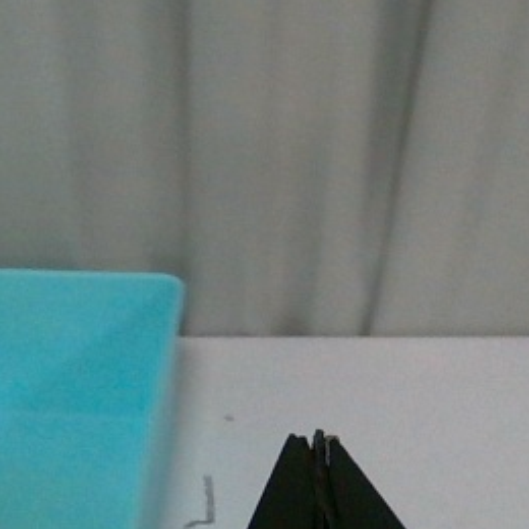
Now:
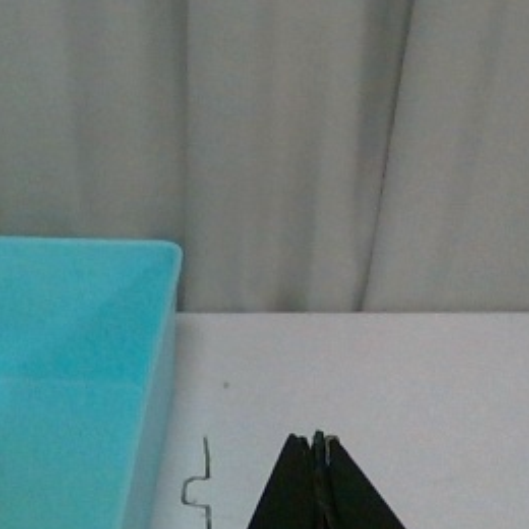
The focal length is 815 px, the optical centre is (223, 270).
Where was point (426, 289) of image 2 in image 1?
[436, 313]
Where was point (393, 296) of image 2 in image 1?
[402, 321]
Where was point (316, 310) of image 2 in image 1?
[322, 335]
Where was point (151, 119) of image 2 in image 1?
[151, 142]
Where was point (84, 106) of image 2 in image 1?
[81, 130]
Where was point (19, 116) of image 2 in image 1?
[13, 141]
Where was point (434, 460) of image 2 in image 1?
[446, 500]
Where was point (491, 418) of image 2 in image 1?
[505, 452]
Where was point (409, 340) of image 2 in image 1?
[419, 367]
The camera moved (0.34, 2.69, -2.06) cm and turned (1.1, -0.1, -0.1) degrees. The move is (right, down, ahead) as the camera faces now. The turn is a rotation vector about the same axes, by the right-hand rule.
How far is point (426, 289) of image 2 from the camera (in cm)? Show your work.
In image 1: (436, 313)
Lens distortion: small
With the camera's turn undone = (436, 313) rotated by (-1.1, 0.1, 0.1) degrees = (438, 329)
Disparity in y = 329 - 289 = 40 px
Pixels from centre = 329 - 270 = 59 px
Depth = (focal length × move down - pixels from centre × move ahead) / disparity = (815 × 2.69 - 59 × (-2.06)) / 40 = (2192.35 - (-121.54)) / 40 = 2313.89 / 40 = 57.8 cm
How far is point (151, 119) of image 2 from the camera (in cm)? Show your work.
In image 1: (151, 142)
Lens distortion: small
With the camera's turn undone = (151, 142) rotated by (-1.1, 0.1, 0.1) degrees = (153, 158)
Disparity in y = 158 - 119 = 39 px
Pixels from centre = 158 - 270 = -112 px
Depth = (focal length × move down - pixels from centre × move ahead) / disparity = (815 × 2.69 - (-112) × (-2.06)) / 39 = (2192.35 - 230.72) / 39 = 1961.63 / 39 = 50.3 cm
